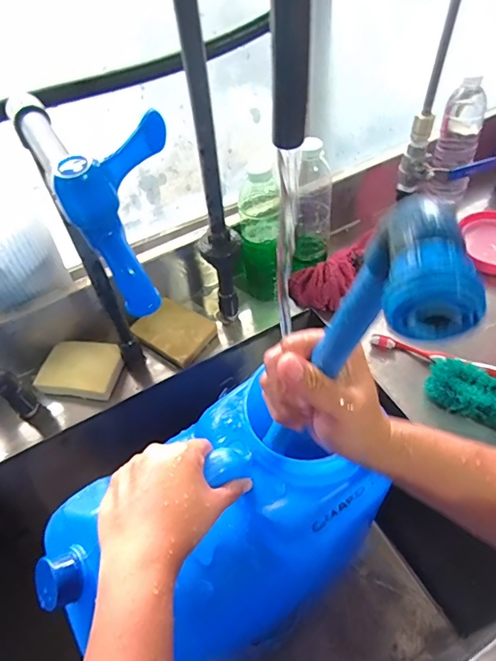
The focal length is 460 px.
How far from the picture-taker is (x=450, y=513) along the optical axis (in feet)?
1.078

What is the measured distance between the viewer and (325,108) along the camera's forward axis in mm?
720

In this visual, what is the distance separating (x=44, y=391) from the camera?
60.7 cm

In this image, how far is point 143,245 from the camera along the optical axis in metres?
0.750

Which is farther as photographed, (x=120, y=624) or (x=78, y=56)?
(x=78, y=56)

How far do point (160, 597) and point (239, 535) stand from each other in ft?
0.409

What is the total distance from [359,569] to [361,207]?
60.1 cm

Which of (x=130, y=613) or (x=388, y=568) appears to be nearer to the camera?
(x=130, y=613)

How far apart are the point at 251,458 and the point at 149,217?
462 mm

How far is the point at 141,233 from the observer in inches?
29.16

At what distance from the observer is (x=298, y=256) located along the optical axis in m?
0.692

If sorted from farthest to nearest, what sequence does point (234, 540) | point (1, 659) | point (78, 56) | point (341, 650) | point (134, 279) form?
point (341, 650)
point (78, 56)
point (1, 659)
point (234, 540)
point (134, 279)

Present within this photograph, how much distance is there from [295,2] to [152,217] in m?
0.547

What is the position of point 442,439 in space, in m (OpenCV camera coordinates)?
(0.139, 0.078, 0.330)

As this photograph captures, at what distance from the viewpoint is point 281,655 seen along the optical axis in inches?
27.80

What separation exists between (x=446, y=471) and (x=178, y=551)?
0.192 metres

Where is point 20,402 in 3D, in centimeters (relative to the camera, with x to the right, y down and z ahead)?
(-28.5, 9.0, 58.0)

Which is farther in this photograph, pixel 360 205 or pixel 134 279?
pixel 360 205

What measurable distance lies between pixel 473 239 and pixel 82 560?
0.685 m

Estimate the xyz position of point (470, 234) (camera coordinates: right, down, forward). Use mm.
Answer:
(352, -151, 732)

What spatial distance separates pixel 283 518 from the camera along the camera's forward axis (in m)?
0.394

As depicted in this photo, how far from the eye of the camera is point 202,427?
46.6cm

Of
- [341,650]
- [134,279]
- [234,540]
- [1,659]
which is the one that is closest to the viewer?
[134,279]
